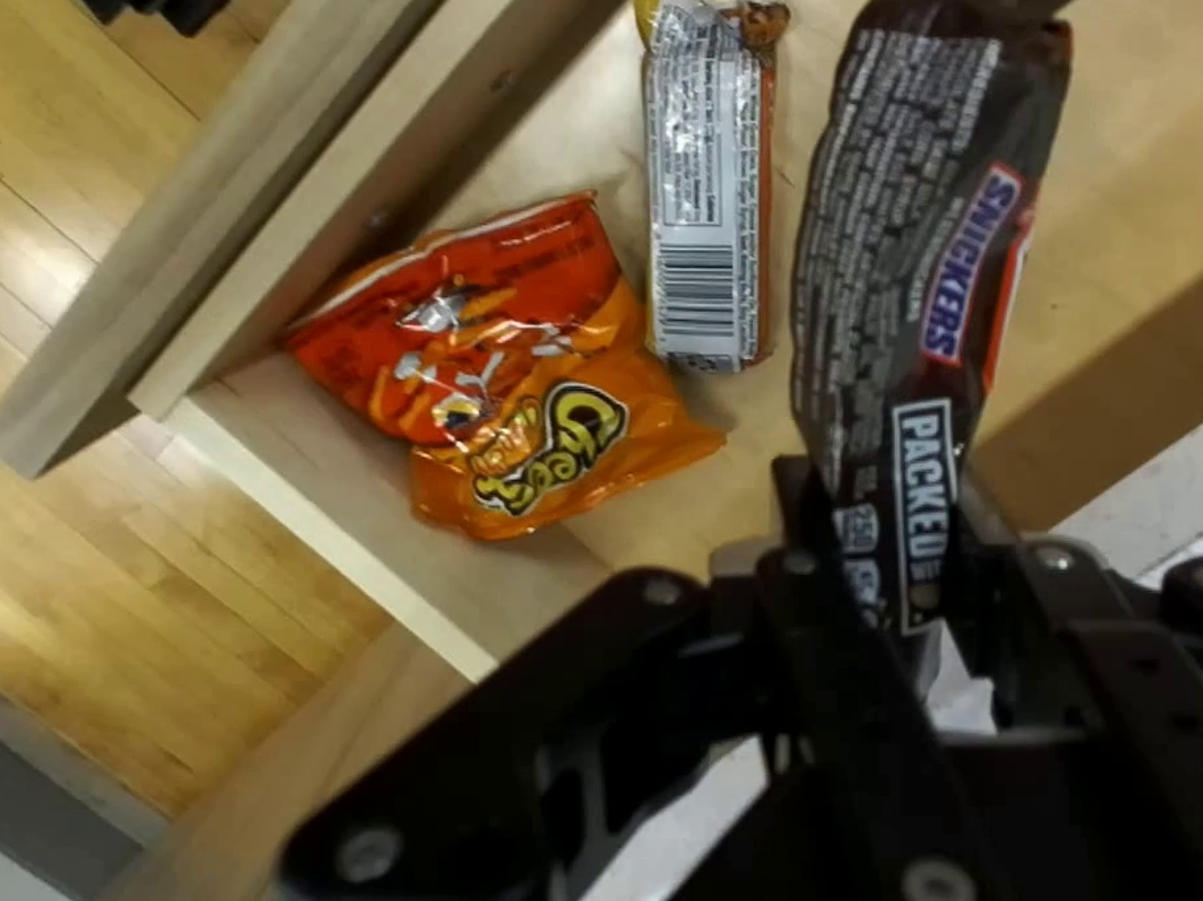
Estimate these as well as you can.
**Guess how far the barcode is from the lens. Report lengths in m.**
About 0.319 metres

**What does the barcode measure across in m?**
About 0.026 metres

